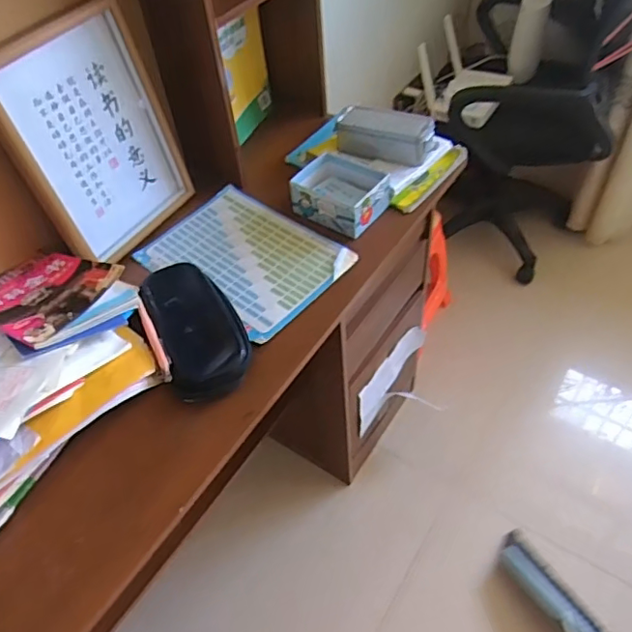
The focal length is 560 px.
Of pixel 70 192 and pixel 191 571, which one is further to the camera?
pixel 191 571

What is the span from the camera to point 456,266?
2041 mm

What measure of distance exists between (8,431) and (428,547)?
0.987 meters

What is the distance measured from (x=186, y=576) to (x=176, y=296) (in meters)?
0.742

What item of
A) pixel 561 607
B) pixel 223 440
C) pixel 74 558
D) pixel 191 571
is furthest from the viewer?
pixel 191 571

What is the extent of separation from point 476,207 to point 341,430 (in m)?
1.041

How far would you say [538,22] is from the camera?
145.2cm

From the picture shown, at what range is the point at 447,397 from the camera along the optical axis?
2.373 meters

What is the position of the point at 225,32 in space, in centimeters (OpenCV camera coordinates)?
(-15.0, -47.2, 93.6)

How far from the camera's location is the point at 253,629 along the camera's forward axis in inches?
45.93

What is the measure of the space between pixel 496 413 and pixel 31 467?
2.152 metres

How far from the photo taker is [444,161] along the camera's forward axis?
94.8 cm

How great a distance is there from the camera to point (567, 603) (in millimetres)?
1082

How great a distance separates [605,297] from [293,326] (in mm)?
1593

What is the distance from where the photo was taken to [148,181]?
0.883 m

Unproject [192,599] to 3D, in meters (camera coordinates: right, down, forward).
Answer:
(-0.260, 0.598, 1.188)

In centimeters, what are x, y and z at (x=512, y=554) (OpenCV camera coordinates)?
(40.3, 48.9, 115.5)

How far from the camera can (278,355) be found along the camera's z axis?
0.733 meters

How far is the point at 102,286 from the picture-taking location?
27.51 inches

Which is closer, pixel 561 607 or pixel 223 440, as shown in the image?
pixel 223 440

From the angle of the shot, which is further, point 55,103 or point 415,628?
point 415,628

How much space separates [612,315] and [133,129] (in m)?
1.797

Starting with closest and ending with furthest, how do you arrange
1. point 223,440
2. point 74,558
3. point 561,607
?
point 74,558, point 223,440, point 561,607
